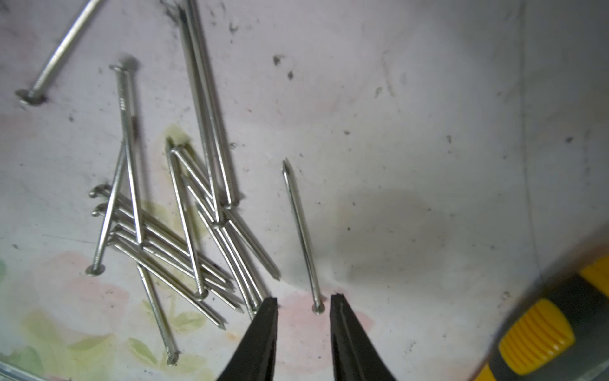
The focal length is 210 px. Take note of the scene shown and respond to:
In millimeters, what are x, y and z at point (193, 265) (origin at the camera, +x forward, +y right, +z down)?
(106, -54, 37)

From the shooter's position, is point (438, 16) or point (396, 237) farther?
point (396, 237)

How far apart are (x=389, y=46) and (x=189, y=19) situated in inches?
2.65

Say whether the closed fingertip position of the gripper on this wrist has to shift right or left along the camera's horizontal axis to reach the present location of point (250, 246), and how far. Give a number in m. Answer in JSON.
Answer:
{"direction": "left", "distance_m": 0.025}

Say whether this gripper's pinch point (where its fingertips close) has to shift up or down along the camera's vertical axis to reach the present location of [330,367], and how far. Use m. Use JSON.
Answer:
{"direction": "down", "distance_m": 0.053}

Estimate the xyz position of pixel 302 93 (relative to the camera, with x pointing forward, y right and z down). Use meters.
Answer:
(0.078, 0.000, -0.031)

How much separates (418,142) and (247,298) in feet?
0.357

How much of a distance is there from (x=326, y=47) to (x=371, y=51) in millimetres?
15

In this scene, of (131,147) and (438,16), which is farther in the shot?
(131,147)

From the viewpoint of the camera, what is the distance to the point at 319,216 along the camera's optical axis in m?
0.095

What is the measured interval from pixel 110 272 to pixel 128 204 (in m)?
0.048

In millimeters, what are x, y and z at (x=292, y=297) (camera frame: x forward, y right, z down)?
(113, -5, 55)

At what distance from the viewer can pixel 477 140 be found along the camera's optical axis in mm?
79

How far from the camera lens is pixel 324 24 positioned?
7.0 cm

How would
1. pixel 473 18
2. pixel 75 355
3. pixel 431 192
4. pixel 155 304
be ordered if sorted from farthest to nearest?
pixel 75 355 > pixel 155 304 > pixel 431 192 > pixel 473 18

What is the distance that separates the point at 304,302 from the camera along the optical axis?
114mm

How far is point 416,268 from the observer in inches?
3.96

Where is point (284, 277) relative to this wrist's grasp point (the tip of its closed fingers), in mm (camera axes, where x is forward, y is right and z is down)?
(14, -9, -7)

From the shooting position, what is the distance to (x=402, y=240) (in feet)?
0.315

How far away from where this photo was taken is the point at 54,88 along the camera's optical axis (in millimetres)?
85

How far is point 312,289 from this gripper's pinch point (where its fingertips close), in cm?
1.5

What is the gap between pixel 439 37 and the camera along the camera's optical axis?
2.71 inches

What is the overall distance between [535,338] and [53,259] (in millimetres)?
242

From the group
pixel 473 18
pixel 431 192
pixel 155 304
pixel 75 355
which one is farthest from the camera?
pixel 75 355

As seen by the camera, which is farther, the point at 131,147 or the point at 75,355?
the point at 75,355

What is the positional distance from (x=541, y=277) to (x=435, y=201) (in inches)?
2.50

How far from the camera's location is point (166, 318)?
128mm
